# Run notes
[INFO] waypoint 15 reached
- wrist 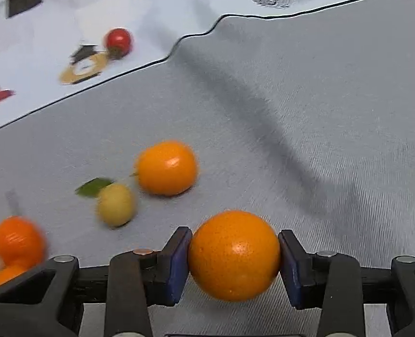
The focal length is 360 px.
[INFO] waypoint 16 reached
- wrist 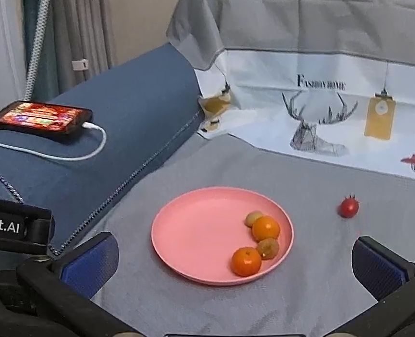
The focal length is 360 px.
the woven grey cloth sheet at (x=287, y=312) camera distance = 15.8 in
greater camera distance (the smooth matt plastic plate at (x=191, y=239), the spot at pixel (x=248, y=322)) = the smooth matt plastic plate at (x=191, y=239)
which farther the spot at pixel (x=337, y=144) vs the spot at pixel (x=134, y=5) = the spot at pixel (x=134, y=5)
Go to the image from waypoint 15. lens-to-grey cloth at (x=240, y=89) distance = 10.8 in
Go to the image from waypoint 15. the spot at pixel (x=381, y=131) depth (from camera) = 9.1 in
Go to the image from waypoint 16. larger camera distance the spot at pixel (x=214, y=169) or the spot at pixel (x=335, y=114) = the spot at pixel (x=335, y=114)
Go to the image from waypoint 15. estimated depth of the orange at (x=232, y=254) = 4.6 in
